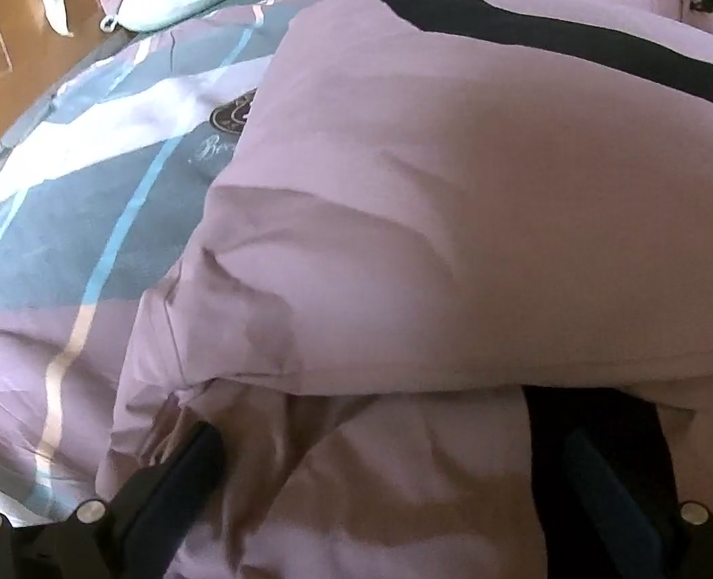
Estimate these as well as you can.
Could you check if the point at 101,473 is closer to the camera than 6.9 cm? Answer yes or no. no
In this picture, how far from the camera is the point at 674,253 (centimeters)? Roughly 8.5 cm.
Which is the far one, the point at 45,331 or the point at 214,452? The point at 45,331, it's more distant.
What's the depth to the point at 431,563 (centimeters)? The point at 431,563 sits about 7.9 cm away.
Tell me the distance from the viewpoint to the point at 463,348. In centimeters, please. About 9.4 cm from the camera.
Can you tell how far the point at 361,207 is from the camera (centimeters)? Approximately 11.0 cm.
